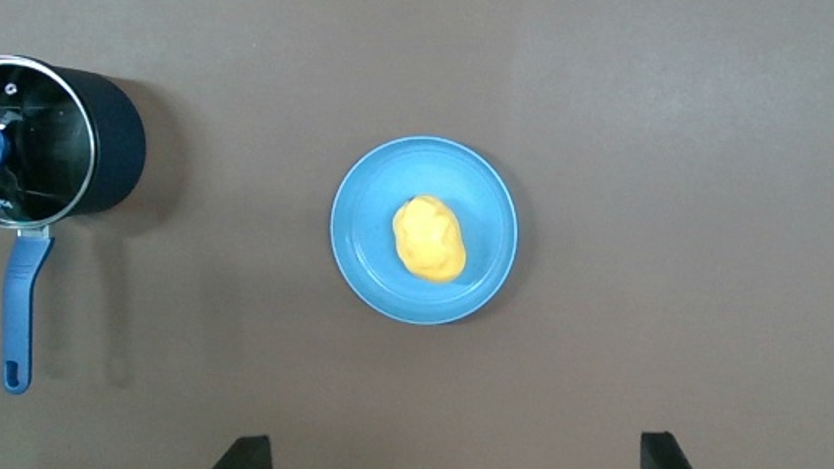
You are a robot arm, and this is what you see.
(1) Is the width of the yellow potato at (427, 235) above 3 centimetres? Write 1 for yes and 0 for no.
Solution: 1
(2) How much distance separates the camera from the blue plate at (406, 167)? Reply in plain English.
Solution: The blue plate at (406, 167) sits 65.9 centimetres from the camera.
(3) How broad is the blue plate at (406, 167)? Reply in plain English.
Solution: Measured across, the blue plate at (406, 167) comes to 19.8 centimetres.
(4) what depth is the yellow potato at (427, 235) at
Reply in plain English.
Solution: The distance between the lens and the yellow potato at (427, 235) is 62.0 centimetres.
